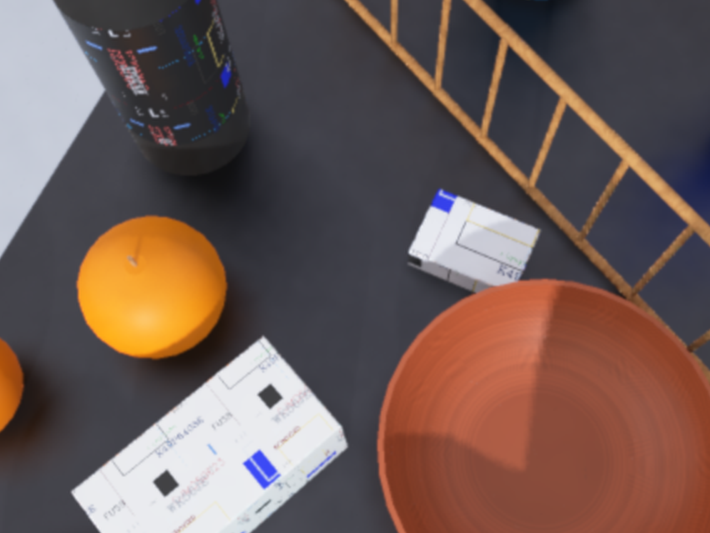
Range to the bowl at column 553, row 458? Roughly is fine.
=> ~0.46 metres
Judging from the image, how far is the bowl at column 553, row 458 from point column 493, row 329? Roughly is fine.
=> ~0.08 metres
In three-dimensional space, how far apart are the box at column 471, row 244 and point column 47, row 129? Roughly is fine.
=> ~1.31 metres
what is distance of the box at column 471, row 244 to the camera
Roughly is fine.
=> ~0.48 metres
What's the z-distance of point column 441, row 319 from the camera? Roughly is fine.
=> ~0.44 metres
distance camera point column 493, row 329
Roughly is fine.
=> ~0.47 metres
what is distance of point column 431, row 343 to the camera
Roughly is fine.
=> ~0.45 metres
Figure out whether point column 47, row 129 or point column 537, row 373 is nearer the camera.
=> point column 537, row 373
